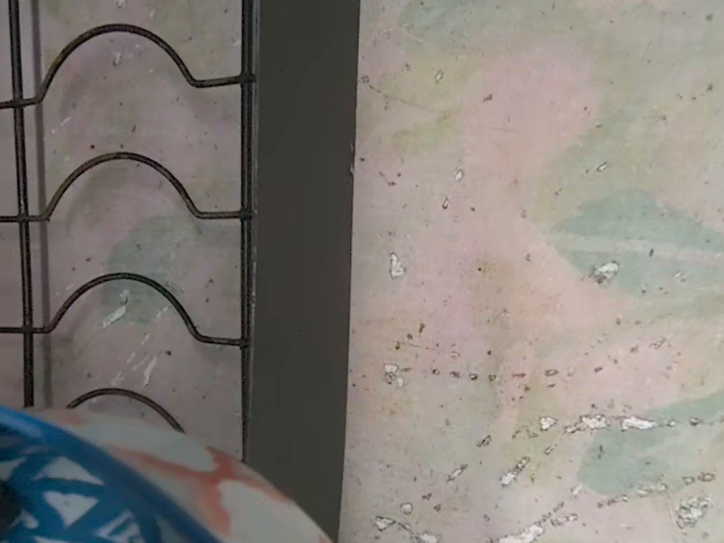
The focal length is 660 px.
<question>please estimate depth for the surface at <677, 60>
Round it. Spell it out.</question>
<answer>Eighteen centimetres.</answer>
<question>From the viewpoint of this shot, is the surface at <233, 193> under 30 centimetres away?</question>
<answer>Yes.</answer>
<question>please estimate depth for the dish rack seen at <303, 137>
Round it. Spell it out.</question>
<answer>Twenty-two centimetres.</answer>
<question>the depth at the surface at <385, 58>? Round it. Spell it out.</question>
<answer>Twenty-one centimetres.</answer>
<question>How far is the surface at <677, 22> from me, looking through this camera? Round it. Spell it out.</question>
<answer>Eighteen centimetres.</answer>
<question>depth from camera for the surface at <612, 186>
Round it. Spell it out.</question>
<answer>Nineteen centimetres.</answer>
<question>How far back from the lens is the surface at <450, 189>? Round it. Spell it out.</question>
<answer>Twenty centimetres.</answer>
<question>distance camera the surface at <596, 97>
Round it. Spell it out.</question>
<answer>Nineteen centimetres.</answer>
